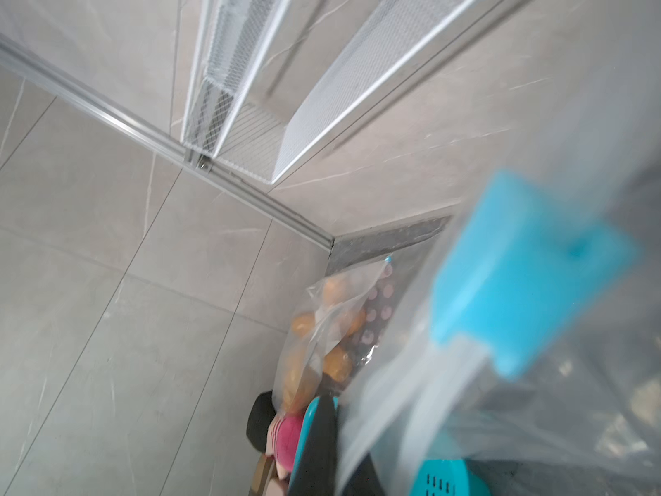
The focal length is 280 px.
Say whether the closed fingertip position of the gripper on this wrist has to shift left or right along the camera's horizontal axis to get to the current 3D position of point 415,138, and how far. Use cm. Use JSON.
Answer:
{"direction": "right", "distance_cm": 12.1}

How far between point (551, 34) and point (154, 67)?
1.778ft

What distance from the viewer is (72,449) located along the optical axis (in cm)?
56.0

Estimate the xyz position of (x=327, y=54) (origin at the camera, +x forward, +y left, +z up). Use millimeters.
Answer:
(335, 3, 217)

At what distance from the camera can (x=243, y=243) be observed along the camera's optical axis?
75.6cm

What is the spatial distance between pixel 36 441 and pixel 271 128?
0.691 m

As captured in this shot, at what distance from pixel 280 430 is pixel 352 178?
47.4 cm

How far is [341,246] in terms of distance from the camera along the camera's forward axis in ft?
2.596

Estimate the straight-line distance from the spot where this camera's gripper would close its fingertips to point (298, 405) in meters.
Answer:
0.489

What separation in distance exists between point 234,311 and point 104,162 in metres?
0.423

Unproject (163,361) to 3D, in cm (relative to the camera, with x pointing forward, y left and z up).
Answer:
(64.6, 37.8, -24.0)

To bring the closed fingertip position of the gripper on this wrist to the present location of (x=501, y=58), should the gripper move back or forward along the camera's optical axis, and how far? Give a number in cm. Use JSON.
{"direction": "forward", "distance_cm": 17.5}

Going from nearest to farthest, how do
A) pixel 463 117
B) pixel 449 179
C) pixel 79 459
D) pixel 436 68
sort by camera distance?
pixel 436 68
pixel 463 117
pixel 449 179
pixel 79 459

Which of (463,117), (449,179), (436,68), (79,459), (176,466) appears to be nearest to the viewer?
(436,68)

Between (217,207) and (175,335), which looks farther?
(217,207)

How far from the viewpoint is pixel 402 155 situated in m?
0.442

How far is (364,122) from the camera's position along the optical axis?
1.341ft

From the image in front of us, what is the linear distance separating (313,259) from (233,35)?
1.944 ft

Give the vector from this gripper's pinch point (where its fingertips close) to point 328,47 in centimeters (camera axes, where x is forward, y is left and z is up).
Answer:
(23.1, 0.6, 27.0)

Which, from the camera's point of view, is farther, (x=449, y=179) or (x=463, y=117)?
(x=449, y=179)

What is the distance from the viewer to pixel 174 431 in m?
0.643

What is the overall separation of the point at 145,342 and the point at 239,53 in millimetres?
588

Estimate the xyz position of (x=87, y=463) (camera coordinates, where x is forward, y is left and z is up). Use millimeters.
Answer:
(568, 481, -400)

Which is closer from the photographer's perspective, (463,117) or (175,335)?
(463,117)

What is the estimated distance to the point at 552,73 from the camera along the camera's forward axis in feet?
0.872

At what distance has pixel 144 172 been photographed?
662mm

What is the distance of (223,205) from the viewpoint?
740mm
